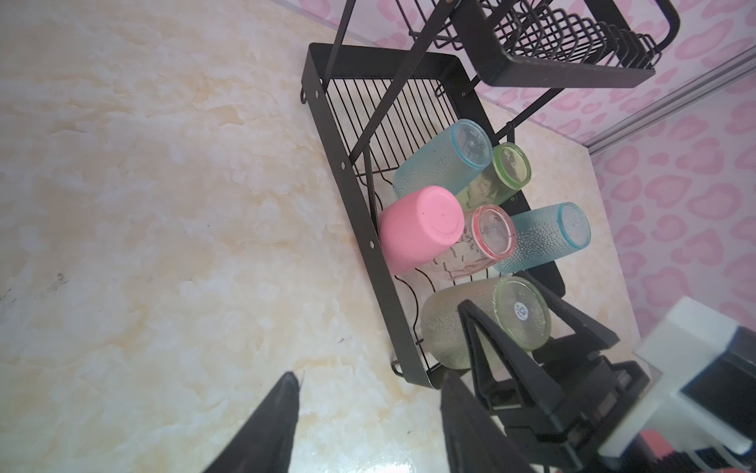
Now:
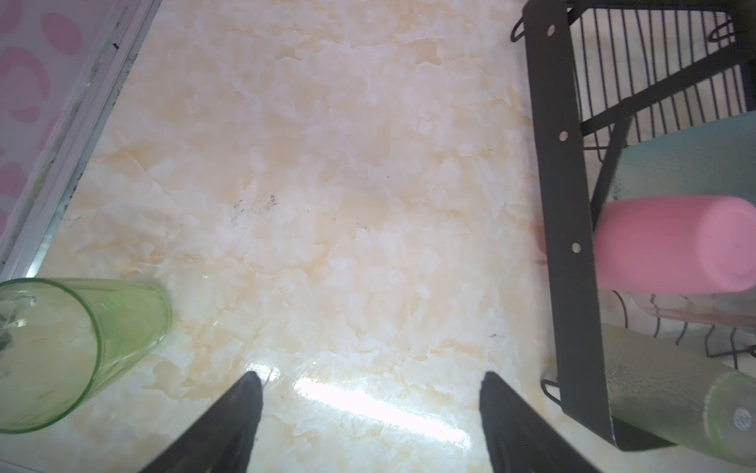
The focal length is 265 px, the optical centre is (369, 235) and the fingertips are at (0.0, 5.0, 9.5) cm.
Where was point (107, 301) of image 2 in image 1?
out of view
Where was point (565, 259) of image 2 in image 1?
[370, 257]
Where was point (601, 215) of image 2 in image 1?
[378, 218]
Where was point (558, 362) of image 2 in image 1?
[392, 341]
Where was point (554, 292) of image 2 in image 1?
[373, 285]
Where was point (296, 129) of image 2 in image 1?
[87, 199]
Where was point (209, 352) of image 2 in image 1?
out of view
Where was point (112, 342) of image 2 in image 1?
out of view
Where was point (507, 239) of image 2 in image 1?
[334, 254]
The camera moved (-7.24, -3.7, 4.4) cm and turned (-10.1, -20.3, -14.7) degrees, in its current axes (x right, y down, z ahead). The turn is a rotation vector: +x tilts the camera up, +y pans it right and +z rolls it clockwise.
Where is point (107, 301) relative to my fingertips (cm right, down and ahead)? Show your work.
Same point in image 1: out of view, so can't triangulate
Estimated depth ≈ 17.6 cm
Right of the camera ≈ -17.4 cm
Down from the camera ≈ 4.1 cm
Offset = (right, down, depth) - fingertips = (-17.4, 4.1, 17.6) - (0.0, 5.0, 9.5) = (-17.4, -0.9, 8.1) cm
Between the fingers? no
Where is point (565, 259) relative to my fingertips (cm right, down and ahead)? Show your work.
Same point in image 1: (370, 257)
Lens distortion: small
With the camera's turn undone = (370, 257) rotated by (10.1, 20.3, 14.7) degrees = (467, 222)
Parallax in x = 467 - 565 = -98 px
Pixels from centre = 467 - 369 = 98 px
Depth = (focal length · move right - pixels from centre · move ahead) / parallax = (265 · (-7.24) - 98 · 4.4) / (-98) = (-1918.6 - 431.2) / (-98) = -2349.8 / (-98) = 24.0 cm
Right of the camera = (x - centre x) · depth / focal length = (565 - 369) · 24.0 / 265 = 17.8 cm
Down from the camera = (y - centre y) · depth / focal length = (259 - 235) · 24.0 / 265 = 2.2 cm
Offset = (right, down, depth) - fingertips = (17.8, 2.2, 24.0) - (0.0, 5.0, 9.5) = (17.8, -2.8, 14.5) cm
Between the fingers? no
